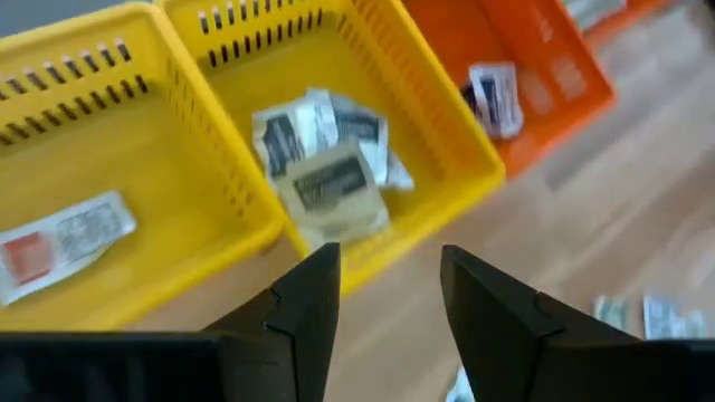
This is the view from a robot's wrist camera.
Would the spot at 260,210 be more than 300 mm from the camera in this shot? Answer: No
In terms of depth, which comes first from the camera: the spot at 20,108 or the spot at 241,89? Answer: The spot at 20,108
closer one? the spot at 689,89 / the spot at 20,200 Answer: The spot at 20,200
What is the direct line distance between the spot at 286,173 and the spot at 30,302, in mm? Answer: Approximately 129 mm
